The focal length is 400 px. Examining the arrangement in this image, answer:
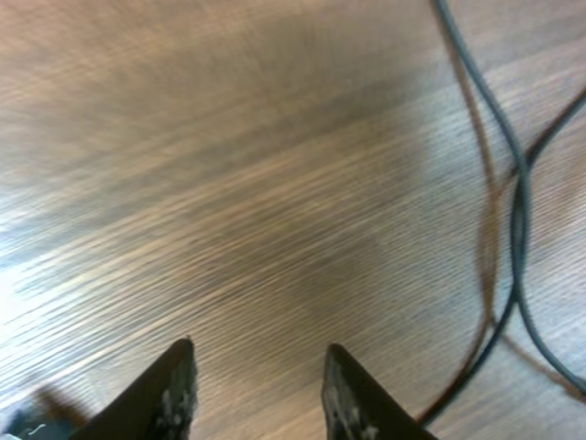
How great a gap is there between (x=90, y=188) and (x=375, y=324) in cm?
13.7

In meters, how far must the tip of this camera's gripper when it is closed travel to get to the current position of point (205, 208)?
0.082

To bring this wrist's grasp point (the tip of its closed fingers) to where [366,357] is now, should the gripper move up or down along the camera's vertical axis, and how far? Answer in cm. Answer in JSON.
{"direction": "down", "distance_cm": 3.0}

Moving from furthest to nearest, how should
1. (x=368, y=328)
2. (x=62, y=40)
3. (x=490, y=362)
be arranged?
(x=490, y=362)
(x=368, y=328)
(x=62, y=40)

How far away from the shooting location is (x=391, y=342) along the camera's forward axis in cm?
19.1

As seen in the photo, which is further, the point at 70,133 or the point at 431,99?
the point at 431,99

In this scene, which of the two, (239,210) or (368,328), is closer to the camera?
(239,210)

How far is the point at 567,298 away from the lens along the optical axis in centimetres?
22.2

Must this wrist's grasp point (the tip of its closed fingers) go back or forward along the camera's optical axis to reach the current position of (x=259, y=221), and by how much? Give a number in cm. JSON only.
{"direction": "forward", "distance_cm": 7.4}

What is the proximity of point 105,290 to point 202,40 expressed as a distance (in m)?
0.108

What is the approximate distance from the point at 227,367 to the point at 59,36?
0.485ft

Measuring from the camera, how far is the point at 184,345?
86mm

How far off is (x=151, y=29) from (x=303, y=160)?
0.081 m

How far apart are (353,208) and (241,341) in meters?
0.077

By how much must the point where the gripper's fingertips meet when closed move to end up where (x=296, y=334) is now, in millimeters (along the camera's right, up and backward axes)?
(9, -17, -81)

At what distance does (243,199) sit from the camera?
167 millimetres

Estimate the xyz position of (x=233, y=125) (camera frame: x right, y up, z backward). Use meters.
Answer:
(-0.025, 0.039, -0.164)

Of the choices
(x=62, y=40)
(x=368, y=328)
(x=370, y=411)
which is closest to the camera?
(x=370, y=411)

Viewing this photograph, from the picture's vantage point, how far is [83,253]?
0.487 ft

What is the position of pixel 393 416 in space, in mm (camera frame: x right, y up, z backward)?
(16, -30, -62)

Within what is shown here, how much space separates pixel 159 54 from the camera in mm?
154

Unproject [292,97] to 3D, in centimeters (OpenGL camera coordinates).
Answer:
(0.0, 5.3, -17.1)

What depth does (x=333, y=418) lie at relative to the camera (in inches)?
3.27

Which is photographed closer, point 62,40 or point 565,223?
point 62,40

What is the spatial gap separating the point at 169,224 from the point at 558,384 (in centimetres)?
22.3

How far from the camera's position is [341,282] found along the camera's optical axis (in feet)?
0.596

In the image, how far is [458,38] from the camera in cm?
19.4
